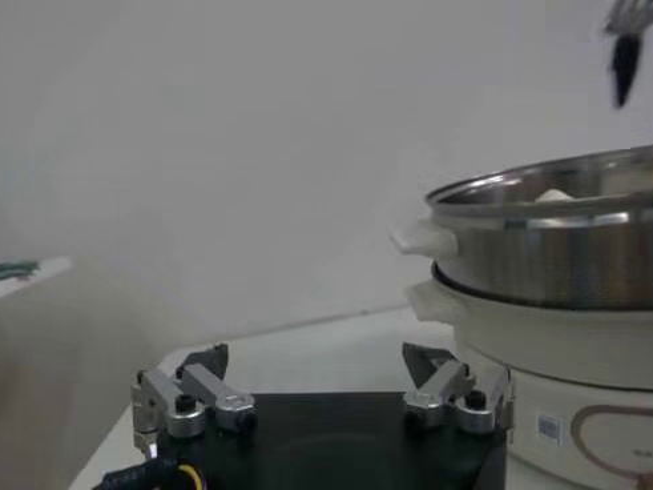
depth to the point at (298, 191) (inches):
28.8
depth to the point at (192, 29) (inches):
26.7
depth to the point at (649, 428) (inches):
11.3
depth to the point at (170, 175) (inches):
28.2
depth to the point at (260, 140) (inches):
28.1
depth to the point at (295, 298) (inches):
30.1
